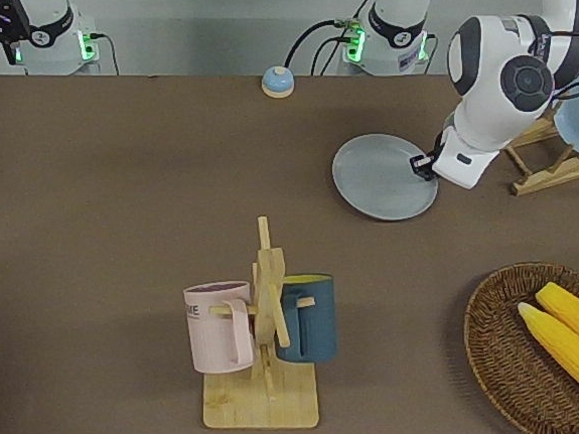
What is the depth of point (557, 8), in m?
0.849
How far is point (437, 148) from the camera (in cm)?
98.2
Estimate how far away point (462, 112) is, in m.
0.879
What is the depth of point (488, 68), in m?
0.809
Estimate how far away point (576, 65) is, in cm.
83.8
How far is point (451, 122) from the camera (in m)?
0.906
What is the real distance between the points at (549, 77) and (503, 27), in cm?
9.9
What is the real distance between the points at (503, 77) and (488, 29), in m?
0.092
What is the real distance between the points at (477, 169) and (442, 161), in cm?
5.1
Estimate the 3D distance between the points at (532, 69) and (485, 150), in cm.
14.6
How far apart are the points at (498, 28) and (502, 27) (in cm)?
0.7
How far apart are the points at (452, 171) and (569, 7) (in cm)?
26.7
